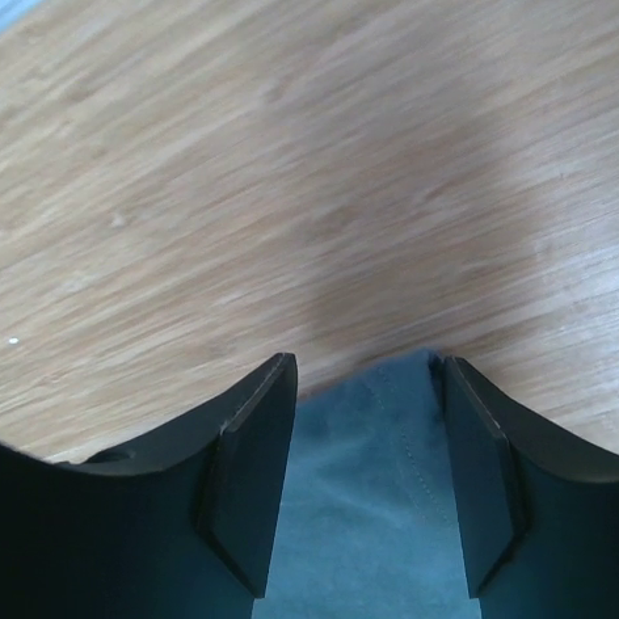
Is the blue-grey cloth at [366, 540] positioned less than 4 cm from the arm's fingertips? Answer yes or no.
No.
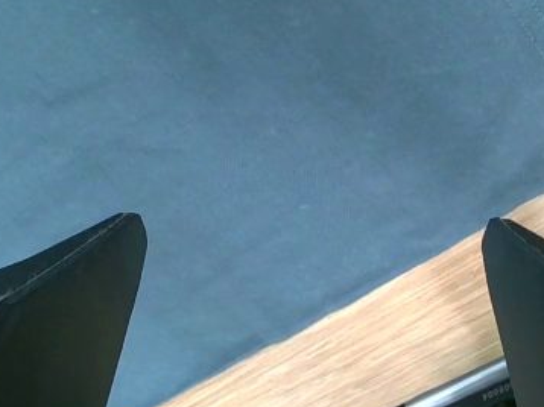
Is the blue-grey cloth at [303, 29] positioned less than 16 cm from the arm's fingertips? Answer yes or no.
Yes.
